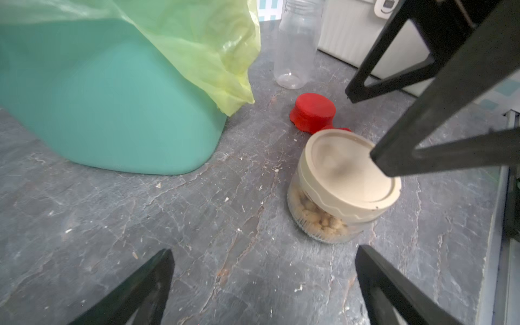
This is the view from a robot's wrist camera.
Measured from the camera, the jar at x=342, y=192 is 5 inches away.
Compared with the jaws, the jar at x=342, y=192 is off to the right.
